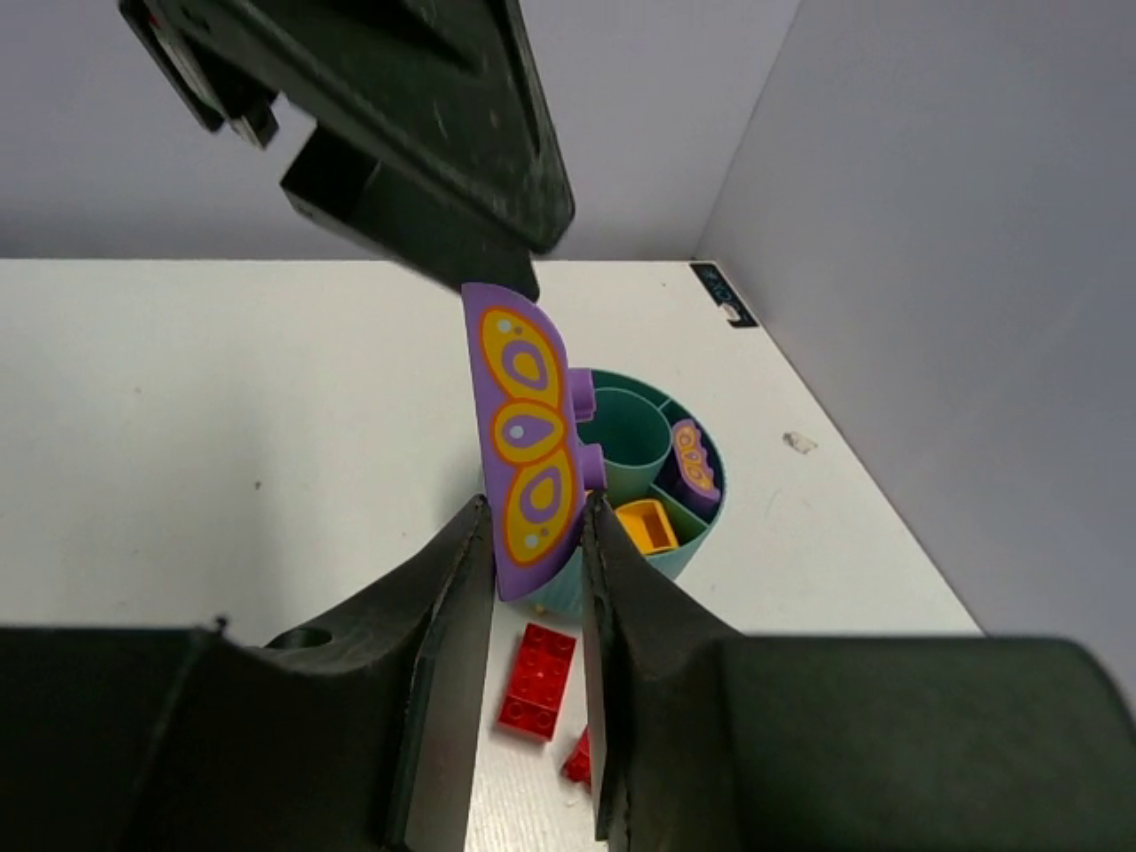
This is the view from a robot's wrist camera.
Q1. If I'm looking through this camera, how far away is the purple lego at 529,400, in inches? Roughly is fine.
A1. The purple lego at 529,400 sits about 5 in away.

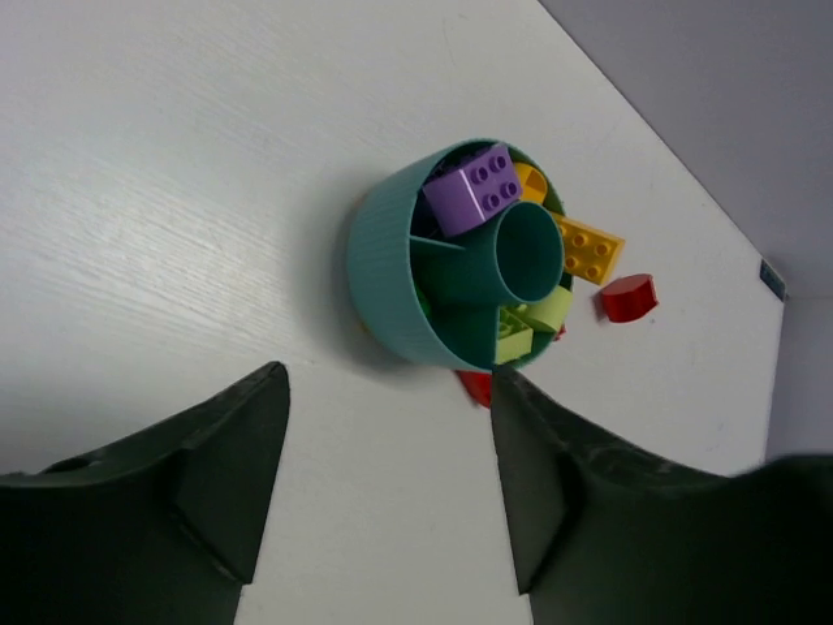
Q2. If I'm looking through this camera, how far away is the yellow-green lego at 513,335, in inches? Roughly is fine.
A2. The yellow-green lego at 513,335 sits about 13 in away.

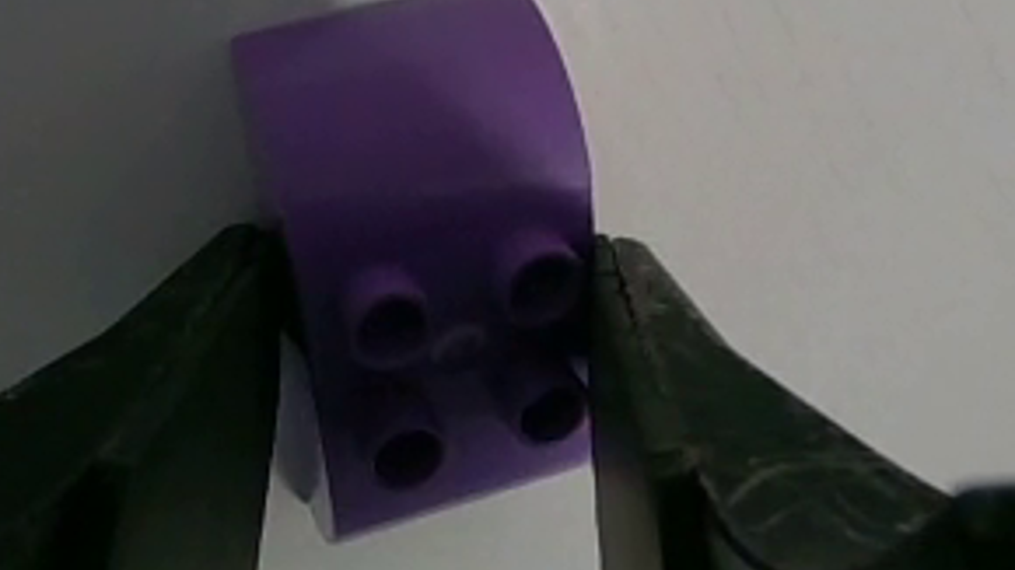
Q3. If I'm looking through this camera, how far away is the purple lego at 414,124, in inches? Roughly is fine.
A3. The purple lego at 414,124 sits about 5 in away.

